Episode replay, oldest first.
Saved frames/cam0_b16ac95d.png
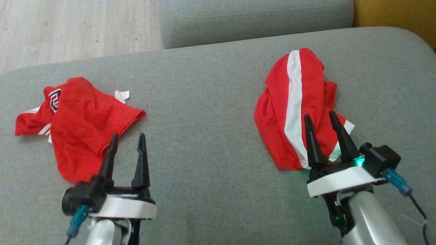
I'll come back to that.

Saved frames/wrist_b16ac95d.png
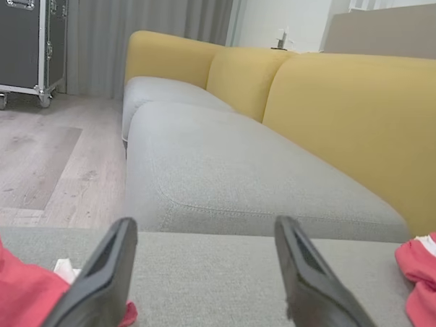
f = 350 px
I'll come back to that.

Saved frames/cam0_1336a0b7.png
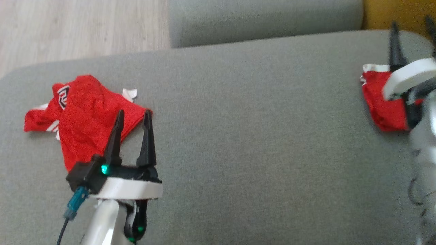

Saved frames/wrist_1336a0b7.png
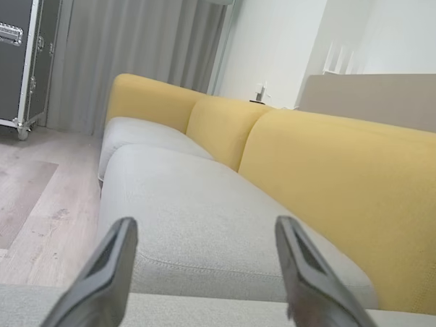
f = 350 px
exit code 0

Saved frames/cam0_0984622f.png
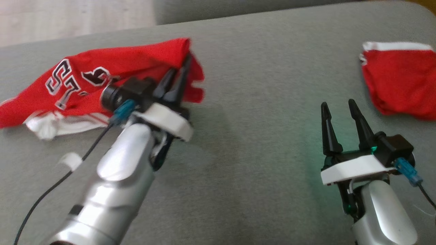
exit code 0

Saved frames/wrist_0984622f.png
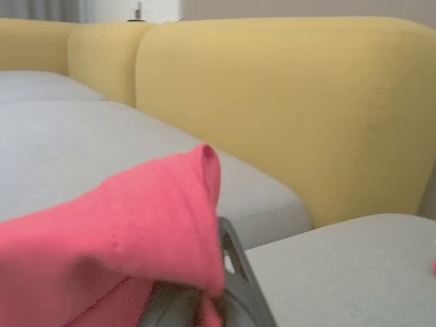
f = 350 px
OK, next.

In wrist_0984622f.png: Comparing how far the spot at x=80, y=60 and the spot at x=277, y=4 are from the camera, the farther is the spot at x=80, y=60.
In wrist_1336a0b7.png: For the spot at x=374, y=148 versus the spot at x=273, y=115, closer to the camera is the spot at x=374, y=148.
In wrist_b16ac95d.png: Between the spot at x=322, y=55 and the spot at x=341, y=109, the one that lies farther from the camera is the spot at x=322, y=55.
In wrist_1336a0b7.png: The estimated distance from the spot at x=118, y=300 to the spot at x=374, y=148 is 96 cm.
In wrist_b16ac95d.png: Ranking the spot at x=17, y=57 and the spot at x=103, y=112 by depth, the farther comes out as the spot at x=103, y=112.
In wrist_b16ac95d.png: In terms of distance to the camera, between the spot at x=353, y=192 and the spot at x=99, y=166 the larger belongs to the spot at x=99, y=166.
